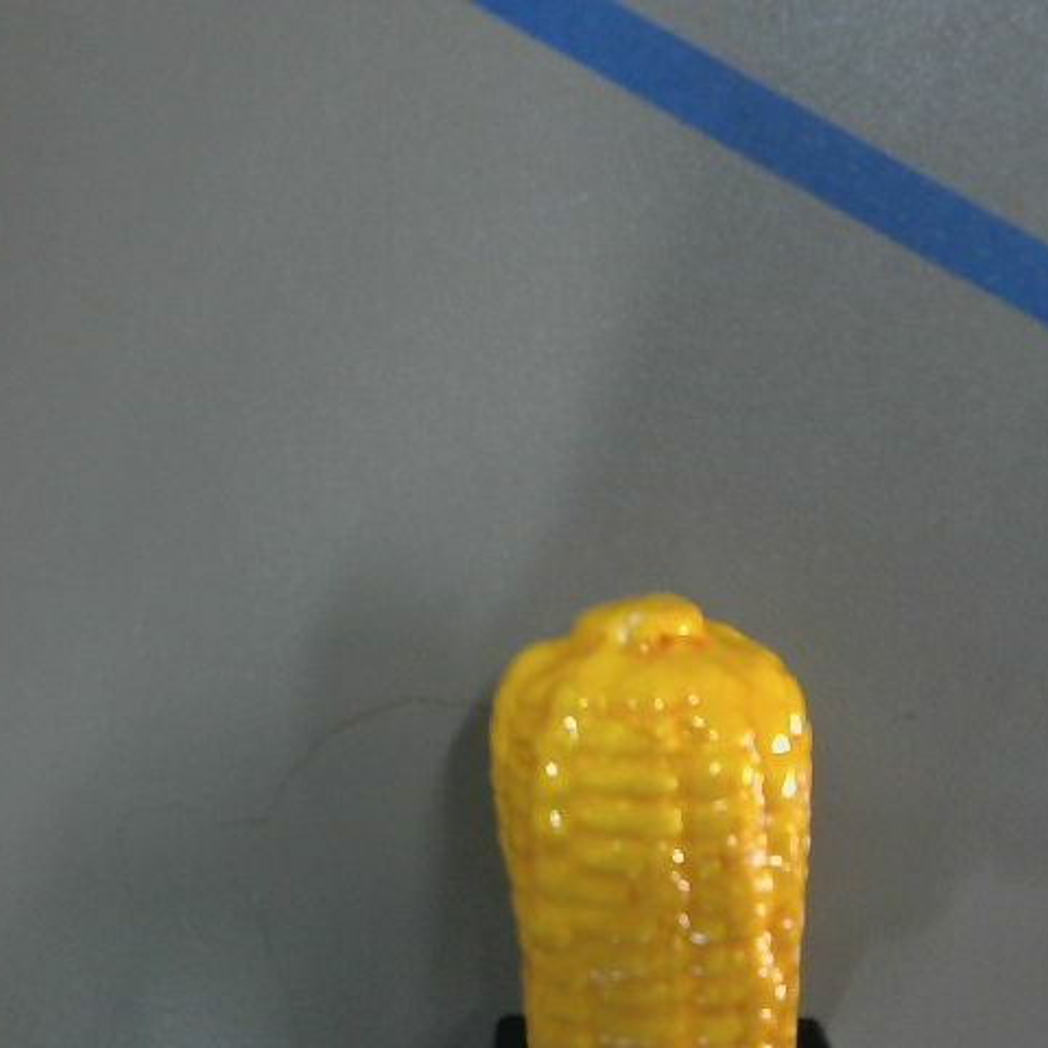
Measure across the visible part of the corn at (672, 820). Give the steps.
Actual span ≈ 4.0 cm
Edges: (498, 820), (808, 820)
Span in pixels = 808 − 498 = 310 px
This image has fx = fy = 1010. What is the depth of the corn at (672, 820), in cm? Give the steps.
Depth = focal length × actual span ÷ span in pixels = 1010 × 4.0 ÷ 310 = 13.0 cm
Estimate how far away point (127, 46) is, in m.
0.151
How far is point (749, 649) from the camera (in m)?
0.134
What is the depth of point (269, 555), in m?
0.158
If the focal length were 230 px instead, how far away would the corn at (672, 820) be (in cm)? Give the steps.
Depth = focal length × actual span ÷ span in pixels = 230 × 4.0 ÷ 310 = 3.0 cm
